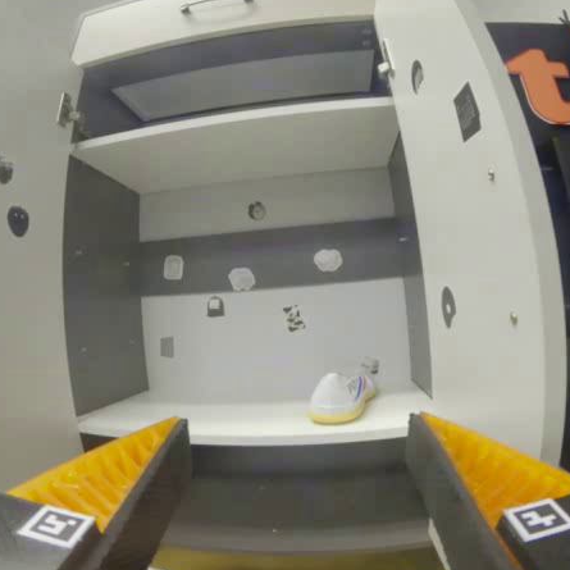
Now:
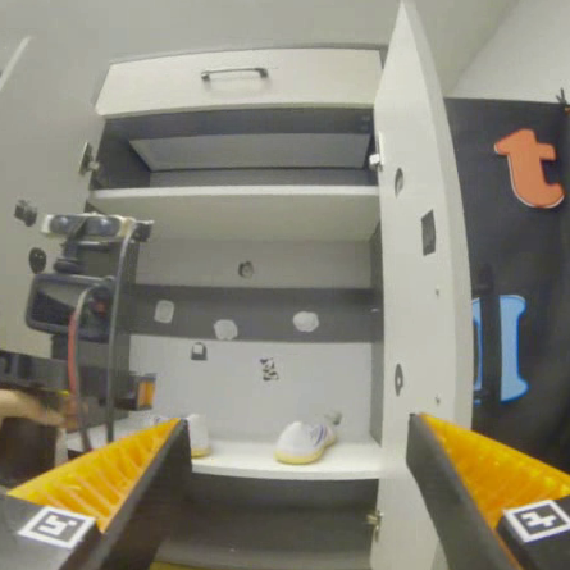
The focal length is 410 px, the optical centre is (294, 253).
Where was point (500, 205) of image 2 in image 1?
hidden
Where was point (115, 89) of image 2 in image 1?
[90, 38]
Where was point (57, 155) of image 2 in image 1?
[30, 108]
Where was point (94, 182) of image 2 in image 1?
[77, 134]
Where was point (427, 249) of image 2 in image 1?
[468, 131]
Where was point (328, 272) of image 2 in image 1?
[346, 203]
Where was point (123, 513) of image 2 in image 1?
on the gripper
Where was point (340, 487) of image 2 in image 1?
[386, 447]
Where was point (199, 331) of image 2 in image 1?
[213, 284]
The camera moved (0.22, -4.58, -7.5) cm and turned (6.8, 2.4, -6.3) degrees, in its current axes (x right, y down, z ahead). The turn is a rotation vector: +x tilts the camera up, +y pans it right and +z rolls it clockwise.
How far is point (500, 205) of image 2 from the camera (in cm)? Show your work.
Same point in image 1: hidden, so can't triangulate
Depth by eye: about 105.2 cm
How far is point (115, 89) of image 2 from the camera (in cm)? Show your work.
Same point in image 1: (90, 38)
Lens distortion: too large to triangulate
Depth by eye: about 69.2 cm
